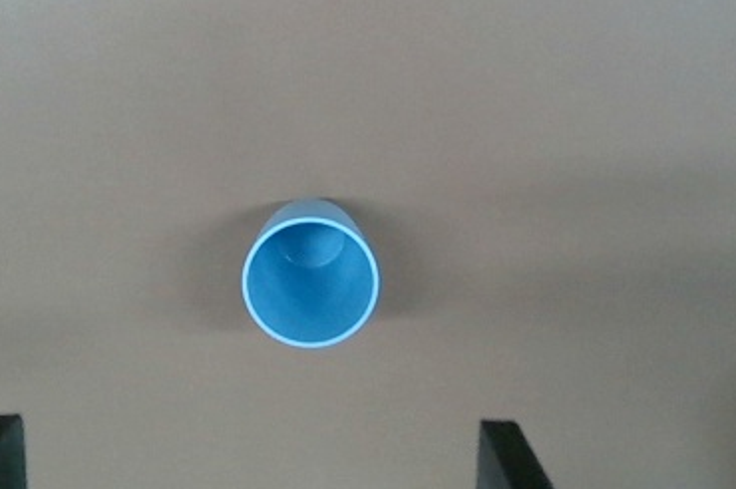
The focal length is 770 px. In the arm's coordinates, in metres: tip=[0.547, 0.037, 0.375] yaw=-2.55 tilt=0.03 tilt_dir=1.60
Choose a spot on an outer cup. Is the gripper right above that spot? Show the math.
Outer cup: pixel (311, 273)
Going straight down, the gripper lands at: (296, 168)
Error right in the image ~ 0.009 m
Error up in the image ~ -0.074 m
Image right, in the arm's axes = (cos(yaw), sin(yaw)) = (cos(-2.55), sin(-2.55)) = (-0.830, -0.558)
Image up, in the arm's axes = (-sin(yaw), cos(yaw)) = (0.558, -0.830)
Move = error right * image right + error up * image up = 0.009 * (-0.830, -0.558) + (-0.074) * (0.558, -0.830) = (-0.049, 0.056) m
New position = tip + move = (0.547, 0.037) + (-0.049, 0.056) = (0.498, 0.093) m
Distance to move = sqrt((-0.049)**2 + 0.056**2) = 0.074 m
Lined up (within 0.02 m)? 0.074 >= 0.02, so no
